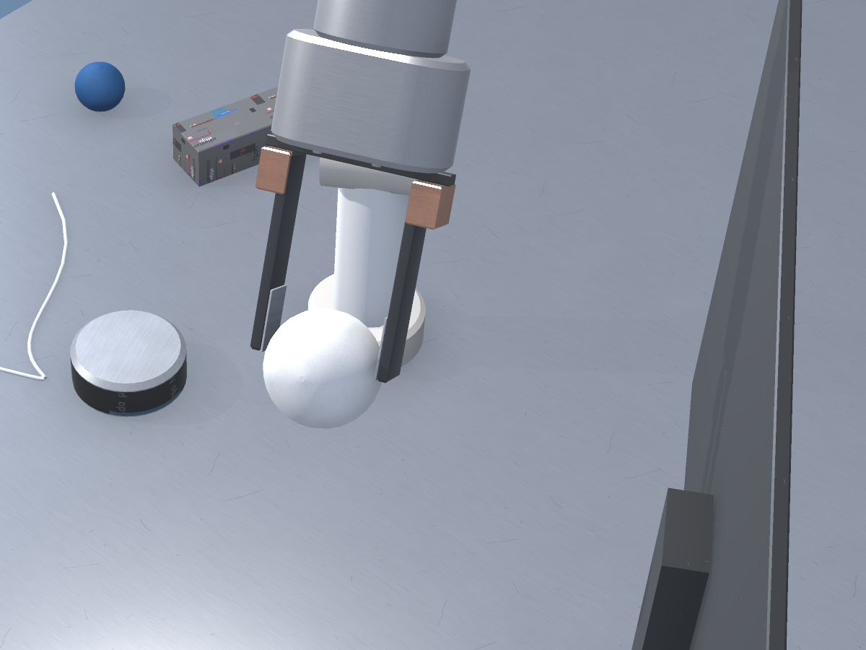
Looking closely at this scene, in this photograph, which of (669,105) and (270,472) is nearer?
(270,472)

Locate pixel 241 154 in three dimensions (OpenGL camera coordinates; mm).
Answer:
(-160, 142, -1677)

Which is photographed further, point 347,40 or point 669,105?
point 669,105

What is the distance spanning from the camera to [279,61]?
180.5cm

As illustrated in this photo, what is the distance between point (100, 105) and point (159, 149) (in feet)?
0.213

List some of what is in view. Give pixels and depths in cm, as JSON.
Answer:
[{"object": "can", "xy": [128, 363], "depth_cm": 147.0}]

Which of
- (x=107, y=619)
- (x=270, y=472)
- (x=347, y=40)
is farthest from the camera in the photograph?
(x=270, y=472)

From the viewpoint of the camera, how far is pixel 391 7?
3.402 ft

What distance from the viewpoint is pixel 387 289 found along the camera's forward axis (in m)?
1.493

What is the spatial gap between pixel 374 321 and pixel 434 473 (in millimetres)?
130

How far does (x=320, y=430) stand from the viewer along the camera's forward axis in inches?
58.37

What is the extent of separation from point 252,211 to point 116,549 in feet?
1.213

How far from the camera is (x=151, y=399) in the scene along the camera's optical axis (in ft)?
4.815

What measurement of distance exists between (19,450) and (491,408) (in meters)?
0.349

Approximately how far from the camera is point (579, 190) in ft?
5.587

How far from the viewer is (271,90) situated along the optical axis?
171.0cm

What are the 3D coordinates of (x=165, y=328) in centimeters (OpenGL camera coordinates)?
(-19.9, -0.3, -149.8)

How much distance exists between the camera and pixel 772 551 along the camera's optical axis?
82.2 cm
